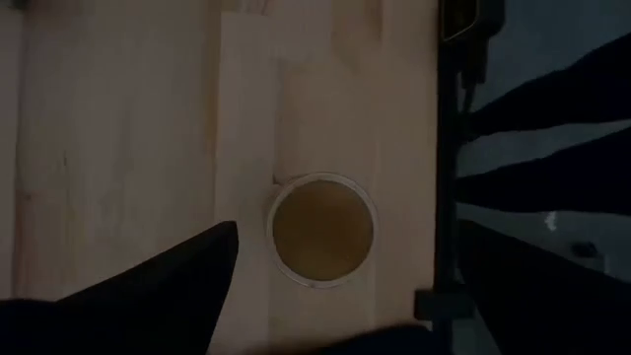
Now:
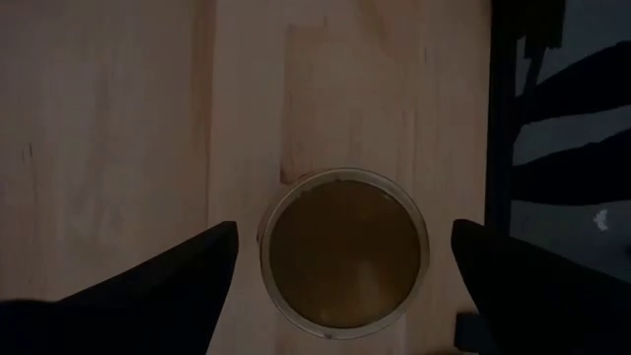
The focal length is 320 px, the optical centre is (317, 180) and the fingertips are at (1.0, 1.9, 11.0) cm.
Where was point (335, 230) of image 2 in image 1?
[317, 214]
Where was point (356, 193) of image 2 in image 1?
[330, 189]
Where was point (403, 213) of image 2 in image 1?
[362, 203]
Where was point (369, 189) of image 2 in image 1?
[339, 186]
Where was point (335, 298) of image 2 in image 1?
[316, 260]
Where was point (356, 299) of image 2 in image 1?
[329, 262]
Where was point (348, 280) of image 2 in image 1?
[324, 248]
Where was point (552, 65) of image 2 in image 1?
[482, 96]
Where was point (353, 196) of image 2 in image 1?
[330, 191]
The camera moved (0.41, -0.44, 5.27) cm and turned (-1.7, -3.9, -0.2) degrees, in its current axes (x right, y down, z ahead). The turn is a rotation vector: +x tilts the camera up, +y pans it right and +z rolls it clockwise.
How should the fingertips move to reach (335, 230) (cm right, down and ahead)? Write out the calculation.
In image 1: (317, 214)
Lens distortion: small
Corrected for the turn = (317, 214) rotated by (1.7, 3.9, 0.2) degrees = (339, 205)
Parallax in y = 205 − 230 = -25 px
Pixels from centre = 205 − 180 = 25 px
Depth = (focal length × move down − pixels from centre × move ahead) / parallax = (320 × (-0.44) − 25 × 5.27) / (-25) = (-140.8 − 131.75) / (-25) = -272.55 / (-25) = 10.9 cm
Right of the camera = (x − centre x) × depth / focal length = (335 − 317) × 10.9 / 320 = 0.6 cm
Down from the camera = (y − centre y) × depth / focal length = (230 − 180) × 10.9 / 320 = 1.7 cm
Offset = (right, down, depth) − fingertips = (0.6, 1.7, 10.9) − (1.0, 1.9, 11.0) = (-0.4, -0.2, -0.1) cm
Between the fingers? yes
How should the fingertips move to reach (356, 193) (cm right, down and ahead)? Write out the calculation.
In image 1: (330, 189)
Lens distortion: small
Corrected for the turn = (330, 189) rotated by (1.7, 3.9, 0.2) degrees = (352, 180)
Parallax in y = 180 − 193 = -13 px
Pixels from centre = 180 − 180 = 0 px
Depth = (focal length × move down − pixels from centre × move ahead) / parallax = (320 × (-0.44) − 0 × 5.27) / (-13) = (-140.8 − 0) / (-13) = -140.8 / (-13) = 10.8 cm
Right of the camera = (x − centre x) × depth / focal length = (356 − 317) × 10.8 / 320 = 1.3 cm
Down from the camera = (y − centre y) × depth / focal length = (193 − 180) × 10.8 / 320 = 0.4 cm
Offset = (right, down, depth) − fingertips = (1.3, 0.4, 10.8) − (1.0, 1.9, 11.0) = (0.3, -1.5, -0.2) cm
Between the fingers? maybe
